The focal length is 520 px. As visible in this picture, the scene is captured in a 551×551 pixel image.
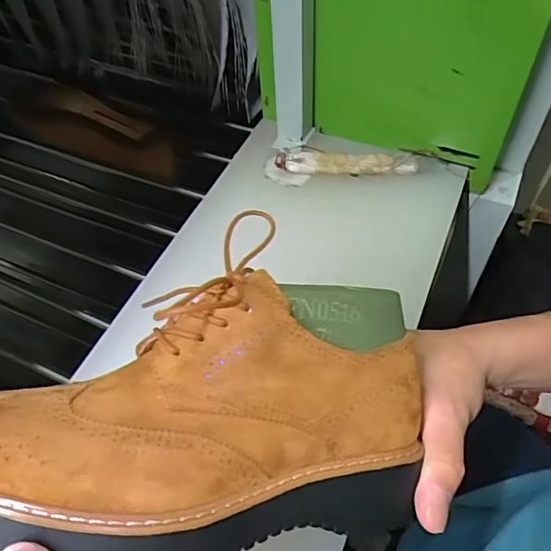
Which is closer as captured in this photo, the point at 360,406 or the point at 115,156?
the point at 360,406

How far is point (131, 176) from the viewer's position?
0.651 meters

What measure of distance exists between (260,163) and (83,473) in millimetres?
400

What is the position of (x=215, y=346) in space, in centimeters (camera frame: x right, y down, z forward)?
(-2.9, 3.4, 25.0)

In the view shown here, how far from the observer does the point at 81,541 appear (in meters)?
0.202

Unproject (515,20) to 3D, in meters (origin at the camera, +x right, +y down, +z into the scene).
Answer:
(0.199, -0.211, 0.427)

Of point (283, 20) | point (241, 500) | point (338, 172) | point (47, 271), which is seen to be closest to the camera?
point (241, 500)

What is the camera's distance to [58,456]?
21.3 centimetres

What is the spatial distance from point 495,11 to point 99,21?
443 mm

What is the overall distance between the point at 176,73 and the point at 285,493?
520 millimetres

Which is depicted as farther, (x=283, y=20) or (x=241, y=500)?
(x=283, y=20)

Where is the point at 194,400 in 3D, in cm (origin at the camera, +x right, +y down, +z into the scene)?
(-3.8, 5.8, 23.9)

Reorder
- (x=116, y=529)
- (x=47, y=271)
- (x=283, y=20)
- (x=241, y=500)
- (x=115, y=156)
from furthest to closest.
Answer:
(x=47, y=271), (x=115, y=156), (x=283, y=20), (x=241, y=500), (x=116, y=529)

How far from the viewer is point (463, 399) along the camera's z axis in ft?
1.034

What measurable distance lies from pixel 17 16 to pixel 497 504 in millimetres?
798

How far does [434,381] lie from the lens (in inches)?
12.52

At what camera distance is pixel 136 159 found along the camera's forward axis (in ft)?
2.058

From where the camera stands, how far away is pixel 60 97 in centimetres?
64.5

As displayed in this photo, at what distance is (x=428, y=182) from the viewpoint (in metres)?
0.524

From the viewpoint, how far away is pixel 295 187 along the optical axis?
53.2cm

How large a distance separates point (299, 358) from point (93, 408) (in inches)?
3.92

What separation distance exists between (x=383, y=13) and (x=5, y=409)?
1.433 ft
